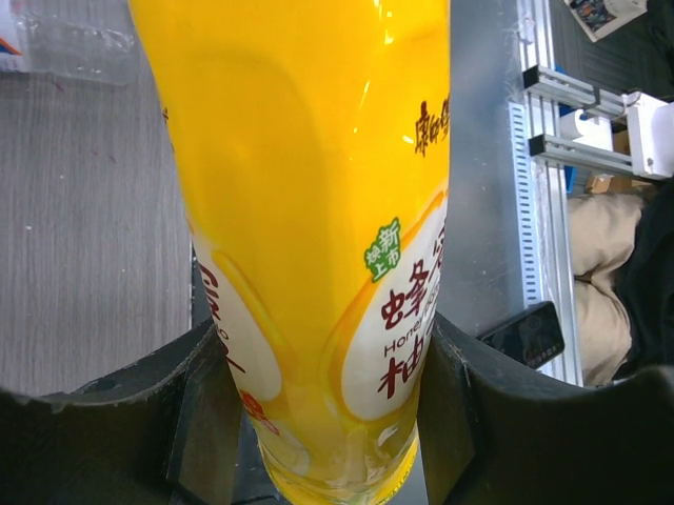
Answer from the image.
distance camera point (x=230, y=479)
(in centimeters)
11.5 centimeters.
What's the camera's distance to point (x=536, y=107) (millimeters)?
674 millimeters.
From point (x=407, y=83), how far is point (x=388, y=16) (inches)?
0.4 inches.
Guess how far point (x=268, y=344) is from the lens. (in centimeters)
8.3 centimeters.
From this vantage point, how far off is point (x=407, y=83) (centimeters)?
6.1 centimeters.
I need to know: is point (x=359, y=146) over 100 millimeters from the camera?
No.
